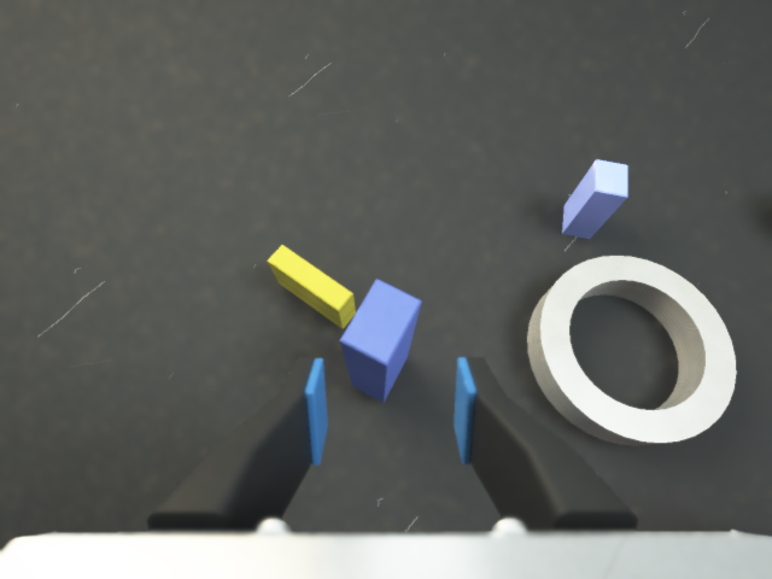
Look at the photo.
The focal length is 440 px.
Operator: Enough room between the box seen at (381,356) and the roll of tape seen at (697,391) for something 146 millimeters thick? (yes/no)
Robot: No.
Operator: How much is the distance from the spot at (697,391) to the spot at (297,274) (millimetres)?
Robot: 228
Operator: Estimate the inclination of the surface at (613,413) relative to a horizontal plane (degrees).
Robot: 0
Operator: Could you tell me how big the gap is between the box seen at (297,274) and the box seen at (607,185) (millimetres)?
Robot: 151
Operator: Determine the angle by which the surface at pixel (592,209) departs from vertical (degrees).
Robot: 0
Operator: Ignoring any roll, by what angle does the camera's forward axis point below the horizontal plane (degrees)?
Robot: 67
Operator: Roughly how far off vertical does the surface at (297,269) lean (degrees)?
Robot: 90
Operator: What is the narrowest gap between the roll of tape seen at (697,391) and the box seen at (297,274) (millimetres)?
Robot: 108
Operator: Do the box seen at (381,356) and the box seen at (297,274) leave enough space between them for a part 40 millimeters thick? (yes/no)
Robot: No.
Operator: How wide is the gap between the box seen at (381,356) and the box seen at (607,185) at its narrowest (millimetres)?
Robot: 139
